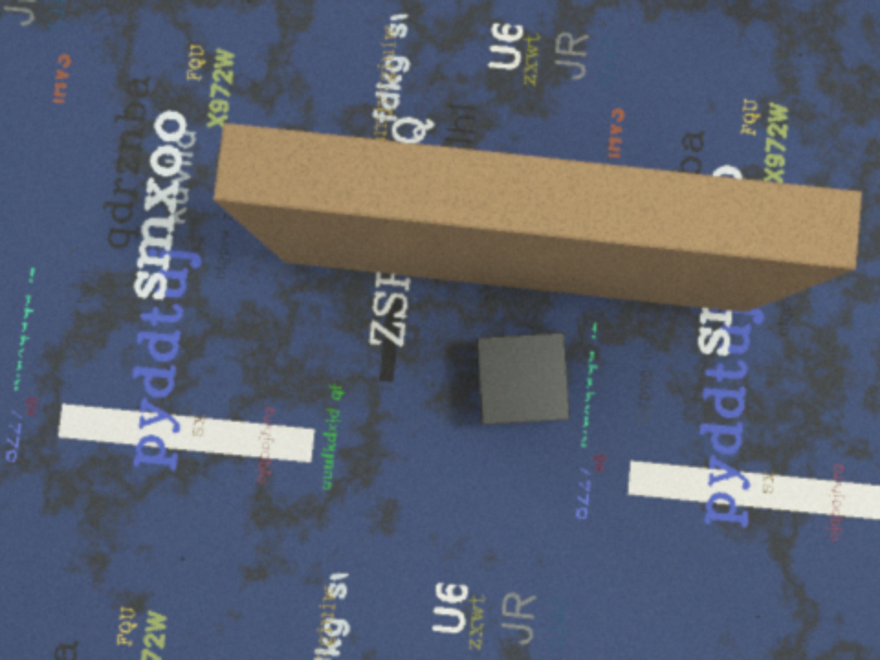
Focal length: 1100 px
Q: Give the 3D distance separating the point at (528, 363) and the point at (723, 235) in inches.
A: 5.4
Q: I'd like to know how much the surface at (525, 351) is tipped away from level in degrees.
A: 0
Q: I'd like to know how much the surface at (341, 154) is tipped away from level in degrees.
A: 0
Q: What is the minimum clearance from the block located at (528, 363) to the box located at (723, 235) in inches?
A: 0.9
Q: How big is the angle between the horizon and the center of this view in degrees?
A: 85
